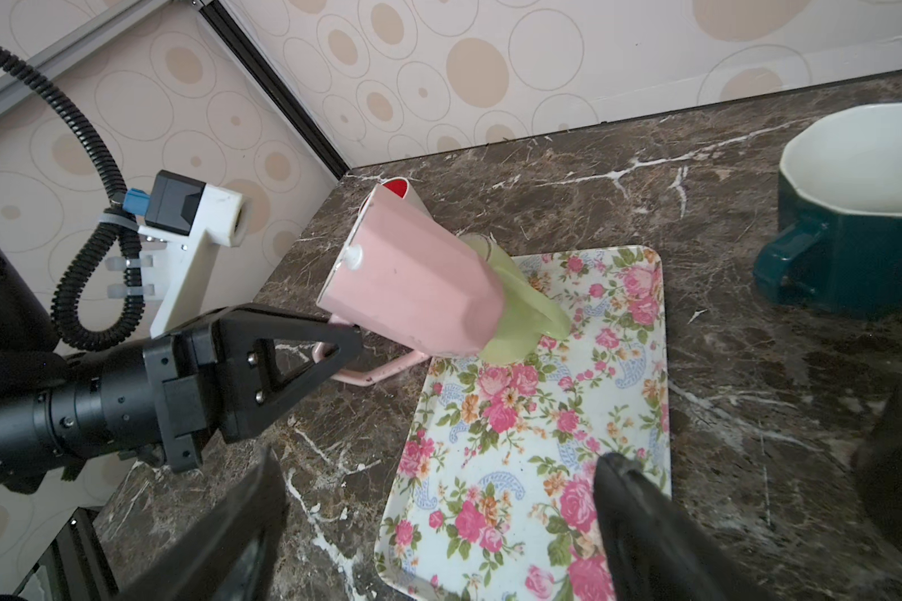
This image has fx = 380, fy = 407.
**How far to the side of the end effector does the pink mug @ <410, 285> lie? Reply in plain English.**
To be in line with the pink mug @ <410, 285>, the fingertips should slide 0.8 inches left.

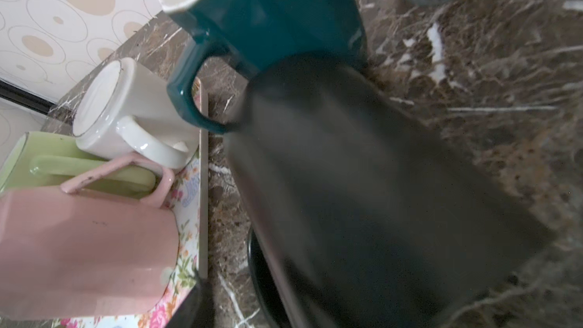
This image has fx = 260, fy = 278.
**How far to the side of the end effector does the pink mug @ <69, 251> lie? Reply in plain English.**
To be in line with the pink mug @ <69, 251>, the fingertips should slide 4.9 inches left.

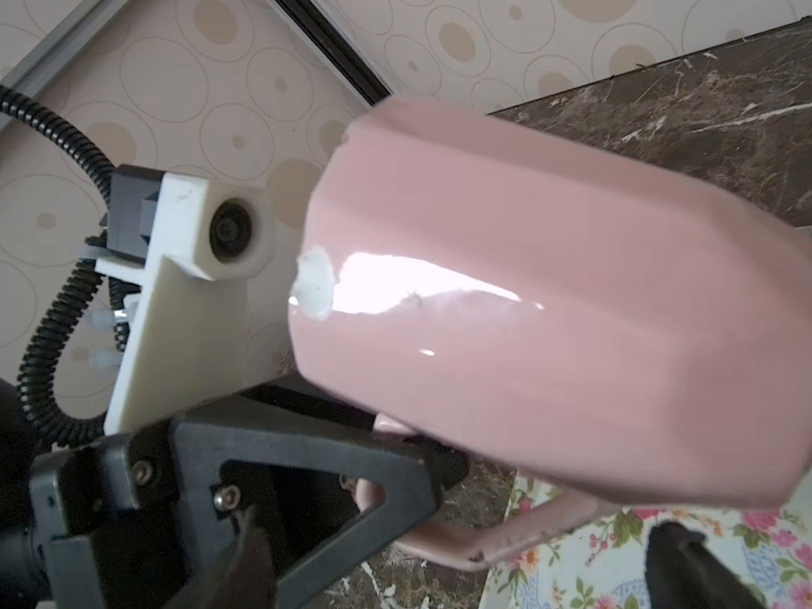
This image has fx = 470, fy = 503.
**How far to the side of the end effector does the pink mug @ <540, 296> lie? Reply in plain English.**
To be in line with the pink mug @ <540, 296>, the fingertips should slide 0.5 inches right.

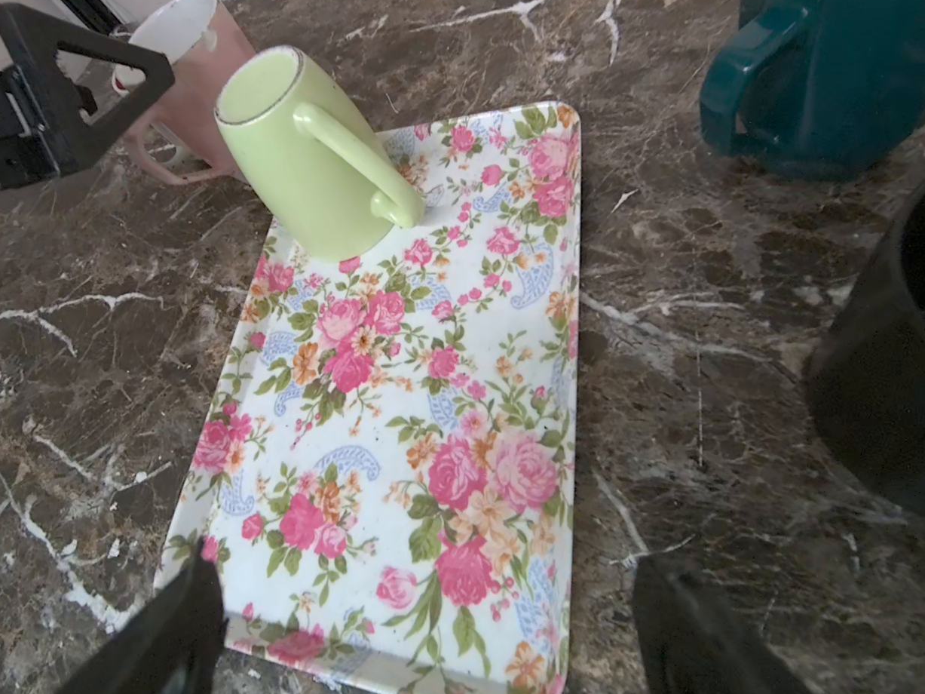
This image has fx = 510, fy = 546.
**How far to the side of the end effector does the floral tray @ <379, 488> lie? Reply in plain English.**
To be in line with the floral tray @ <379, 488>, the fingertips should slide 1.1 inches left.

